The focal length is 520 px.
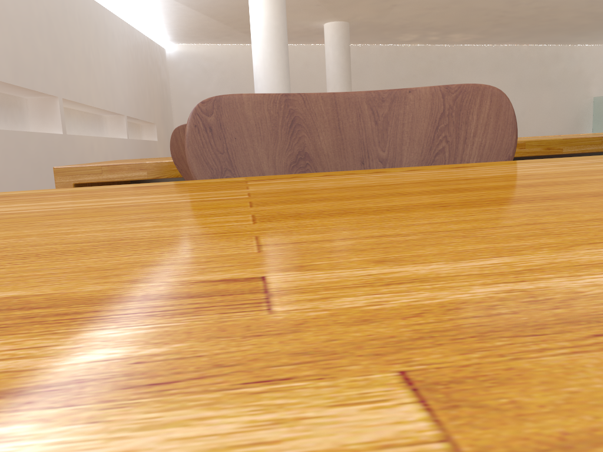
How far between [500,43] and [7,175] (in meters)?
10.2

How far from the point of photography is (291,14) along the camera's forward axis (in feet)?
26.6

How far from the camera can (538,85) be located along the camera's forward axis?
1094 centimetres

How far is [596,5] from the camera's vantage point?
26.4ft

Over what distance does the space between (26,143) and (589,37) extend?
10.7 meters

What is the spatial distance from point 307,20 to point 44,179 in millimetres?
6239

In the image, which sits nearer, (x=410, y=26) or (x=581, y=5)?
(x=581, y=5)

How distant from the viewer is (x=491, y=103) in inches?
24.4

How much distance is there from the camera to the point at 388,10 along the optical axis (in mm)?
8171

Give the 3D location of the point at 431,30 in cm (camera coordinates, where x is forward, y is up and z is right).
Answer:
(944, 354, 236)

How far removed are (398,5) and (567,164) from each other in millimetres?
8367

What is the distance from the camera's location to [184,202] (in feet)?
0.86

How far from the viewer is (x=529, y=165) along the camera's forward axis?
40 cm

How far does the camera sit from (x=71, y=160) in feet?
12.8

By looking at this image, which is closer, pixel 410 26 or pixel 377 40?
pixel 410 26

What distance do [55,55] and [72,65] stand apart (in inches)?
14.3

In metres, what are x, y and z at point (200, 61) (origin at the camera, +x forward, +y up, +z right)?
(10.08, 3.18, -1.95)

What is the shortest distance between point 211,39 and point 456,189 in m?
10.1

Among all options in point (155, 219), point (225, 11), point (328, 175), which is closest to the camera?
point (155, 219)

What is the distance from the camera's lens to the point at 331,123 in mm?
612

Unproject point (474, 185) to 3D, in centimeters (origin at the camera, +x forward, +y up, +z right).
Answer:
(27, 2, 9)

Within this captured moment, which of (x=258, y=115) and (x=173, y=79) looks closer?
(x=258, y=115)

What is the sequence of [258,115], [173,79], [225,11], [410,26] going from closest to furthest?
1. [258,115]
2. [225,11]
3. [410,26]
4. [173,79]
